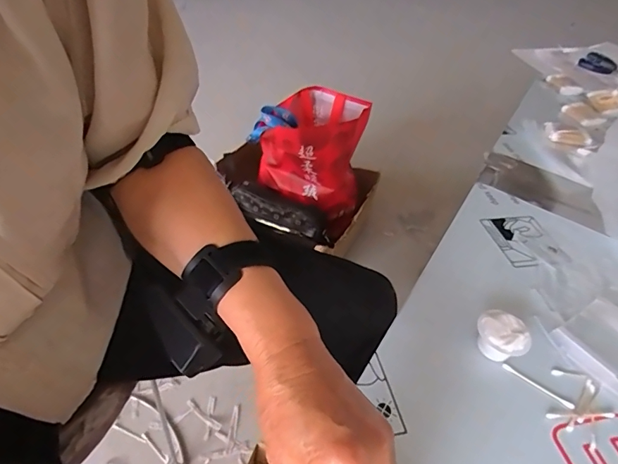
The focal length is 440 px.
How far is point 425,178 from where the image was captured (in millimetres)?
1374

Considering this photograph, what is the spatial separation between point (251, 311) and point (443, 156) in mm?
1225

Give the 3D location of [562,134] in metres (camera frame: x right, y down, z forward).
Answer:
(0.475, -0.183, 0.816)

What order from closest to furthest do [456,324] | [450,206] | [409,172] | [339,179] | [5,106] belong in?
[5,106] < [456,324] < [339,179] < [450,206] < [409,172]

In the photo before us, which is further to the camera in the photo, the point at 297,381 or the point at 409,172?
the point at 409,172

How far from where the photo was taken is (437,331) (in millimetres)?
481

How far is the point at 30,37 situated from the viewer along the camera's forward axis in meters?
0.192

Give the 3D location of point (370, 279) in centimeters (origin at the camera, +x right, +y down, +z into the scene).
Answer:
(7.1, 5.5, 50.2)

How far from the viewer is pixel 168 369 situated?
422 millimetres

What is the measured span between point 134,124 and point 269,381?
0.595 feet

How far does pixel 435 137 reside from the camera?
145.2cm

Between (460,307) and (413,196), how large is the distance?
35.19 inches

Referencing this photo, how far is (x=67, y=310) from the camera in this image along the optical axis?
30.7 cm

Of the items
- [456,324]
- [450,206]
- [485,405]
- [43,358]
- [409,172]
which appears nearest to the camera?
[43,358]

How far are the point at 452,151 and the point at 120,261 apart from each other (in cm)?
119.5

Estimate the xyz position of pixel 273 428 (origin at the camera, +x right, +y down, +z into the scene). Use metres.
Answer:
(-0.020, 0.114, 0.253)

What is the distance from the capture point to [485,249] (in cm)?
58.4

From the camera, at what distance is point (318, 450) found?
23.4 cm

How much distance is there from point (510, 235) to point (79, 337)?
0.533 m

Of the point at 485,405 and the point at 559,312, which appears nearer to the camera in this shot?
the point at 485,405

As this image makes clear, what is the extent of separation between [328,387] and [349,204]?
853 mm

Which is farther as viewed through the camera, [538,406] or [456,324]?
[456,324]

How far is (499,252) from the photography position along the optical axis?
1.911 ft
